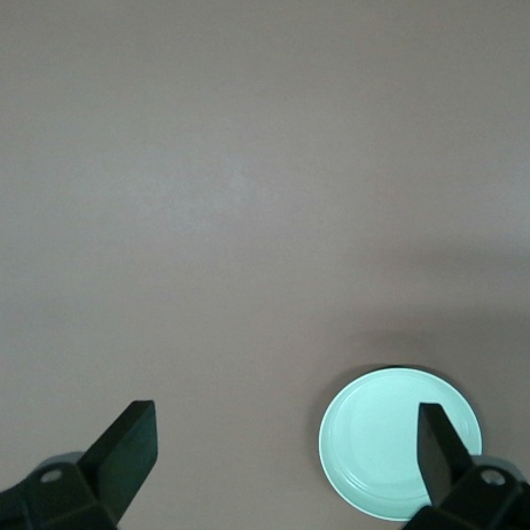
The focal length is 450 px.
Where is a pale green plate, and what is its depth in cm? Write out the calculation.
Location: (368, 437)
Opposite edges: (338, 493), (449, 385)
Span in the image = √((449 − 338)² + (493 − 385)²) = 155 px
True span ≈ 18.7 cm
Depth = focal length × true span / span in the image = 450 × 18.7 / 155 = 54.3 cm
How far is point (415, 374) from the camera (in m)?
0.533
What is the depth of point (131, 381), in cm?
55.8
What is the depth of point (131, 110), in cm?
52.7
